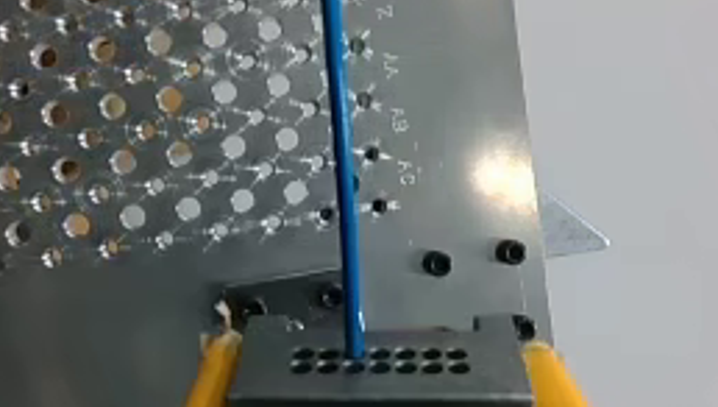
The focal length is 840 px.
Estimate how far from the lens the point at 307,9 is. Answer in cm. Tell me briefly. It's roughly 31.0 centimeters from the lens.
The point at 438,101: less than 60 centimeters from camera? yes
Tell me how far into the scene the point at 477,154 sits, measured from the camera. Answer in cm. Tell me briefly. 32.0 centimeters or so.
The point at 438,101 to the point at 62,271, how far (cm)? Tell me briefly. 15.2 centimeters
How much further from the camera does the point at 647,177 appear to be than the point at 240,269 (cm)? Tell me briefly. by 4.9 centimeters
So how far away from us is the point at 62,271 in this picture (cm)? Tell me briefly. Maybe 30.5 centimeters.
